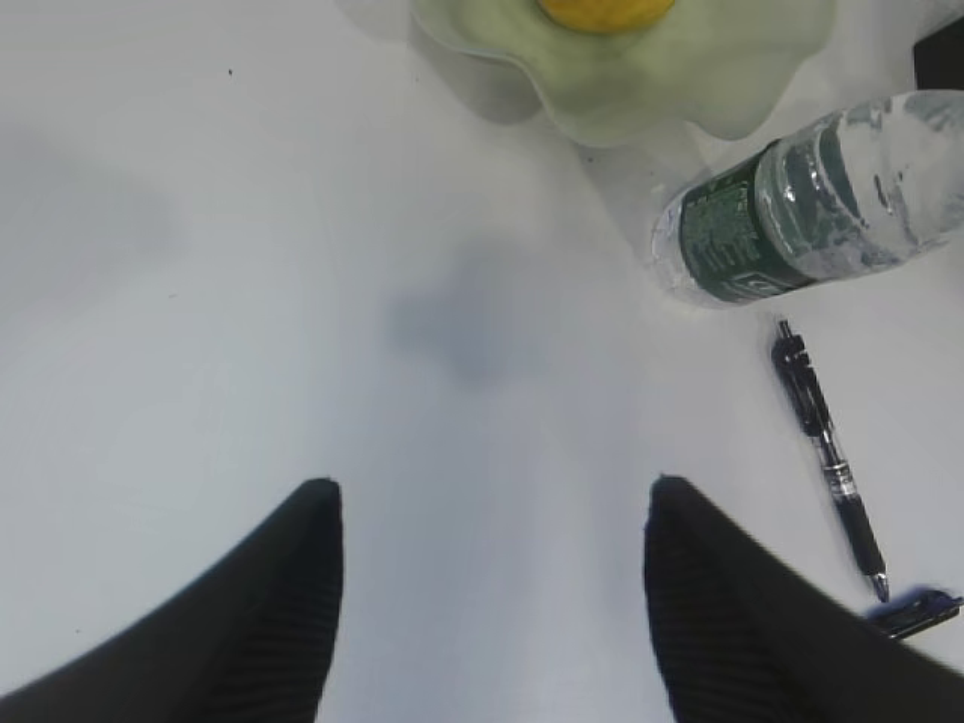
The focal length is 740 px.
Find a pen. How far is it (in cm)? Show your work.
Position in the image: (791, 360)
Endpoints: (779, 328), (887, 600)
Apparent size = sqrt((887 - 779)**2 + (600 - 328)**2) = 293 px
True size ~ 14.4 cm
Distance from the camera = focal length * true size / apparent size = 740 * 14.4 / 293 = 36.4 cm
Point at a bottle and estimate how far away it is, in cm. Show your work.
Position in the image: (845, 199)
Endpoints: (797, 132), (831, 279)
Apparent size = sqrt((831 - 797)**2 + (279 - 132)**2) = 151 px
True size ~ 5.6 cm
Distance from the camera = focal length * true size / apparent size = 740 * 5.6 / 151 = 27.4 cm
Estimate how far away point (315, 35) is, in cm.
31.7
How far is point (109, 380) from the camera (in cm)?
27.6
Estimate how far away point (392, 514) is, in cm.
30.2
